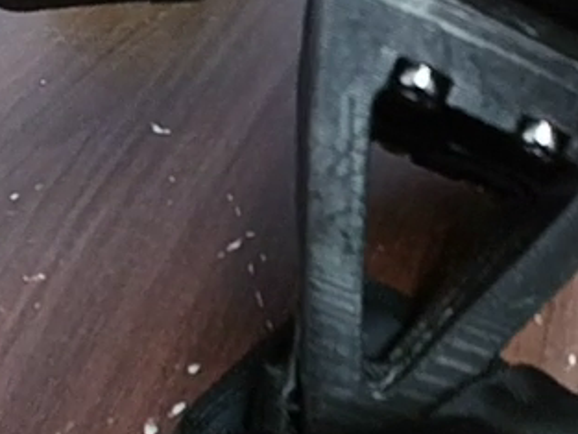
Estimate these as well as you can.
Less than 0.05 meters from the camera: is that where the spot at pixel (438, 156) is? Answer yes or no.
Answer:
No
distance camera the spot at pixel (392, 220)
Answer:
The spot at pixel (392, 220) sits about 0.156 meters away.
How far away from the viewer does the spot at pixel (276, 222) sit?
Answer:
Looks like 0.158 meters.
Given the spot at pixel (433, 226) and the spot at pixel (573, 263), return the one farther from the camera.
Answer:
The spot at pixel (433, 226) is the more distant one.
